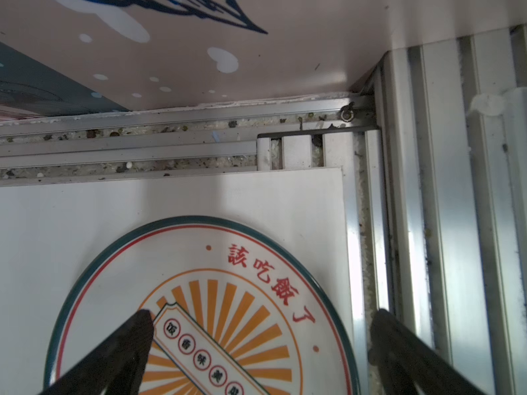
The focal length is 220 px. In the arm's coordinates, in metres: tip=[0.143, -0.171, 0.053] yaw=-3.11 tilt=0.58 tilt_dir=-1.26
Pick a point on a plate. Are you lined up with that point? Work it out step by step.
Plate: at (251, 332)
Spot straight below the gripper: (271, 288)
Offset right in the image ≈ -0.013 m
Offset up in the image ≈ -0.025 m
Image right, in the arm's axes = (cos(yaw), sin(yaw)) = (cos(-3.11), sin(-3.11)) = (-1.000, -0.032)
Image up, in the arm's axes = (-sin(yaw), cos(yaw)) = (0.032, -1.000)
Move = offset right * image right + offset up * image up = -0.013 * (-1.000, -0.032) + (-0.025) * (0.032, -1.000) = (0.012, 0.025) m
Goal = tip + move = (0.143, -0.171) + (0.012, 0.025) = (0.155, -0.146) m
Length of the move = sqrt(0.012^2 + 0.025^2) = 0.028 m
Lined up (within 0.02 m)? 0.028 >= 0.02, so no
